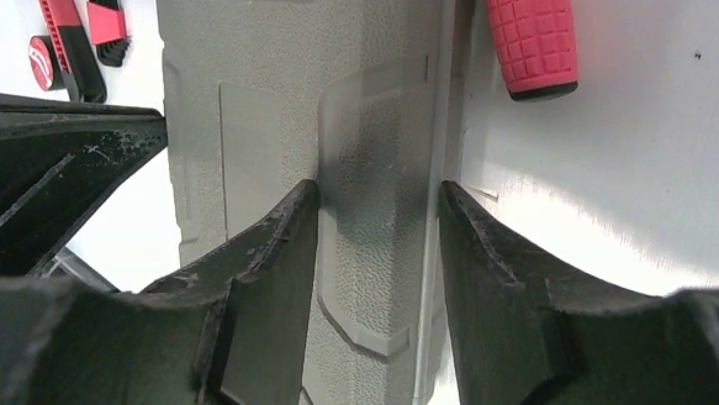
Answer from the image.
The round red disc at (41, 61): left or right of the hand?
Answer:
Left.
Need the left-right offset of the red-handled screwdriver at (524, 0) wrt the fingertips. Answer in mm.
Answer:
39 millimetres to the right.
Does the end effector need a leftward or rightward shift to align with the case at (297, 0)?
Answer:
Left.
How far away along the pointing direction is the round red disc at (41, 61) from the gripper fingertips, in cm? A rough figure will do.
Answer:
19 centimetres.
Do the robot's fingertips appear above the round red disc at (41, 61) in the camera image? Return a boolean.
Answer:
False.
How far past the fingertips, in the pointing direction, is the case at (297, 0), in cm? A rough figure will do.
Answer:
4 centimetres.
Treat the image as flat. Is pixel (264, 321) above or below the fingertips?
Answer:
Below.
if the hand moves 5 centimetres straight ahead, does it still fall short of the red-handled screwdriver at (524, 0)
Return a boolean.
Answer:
False
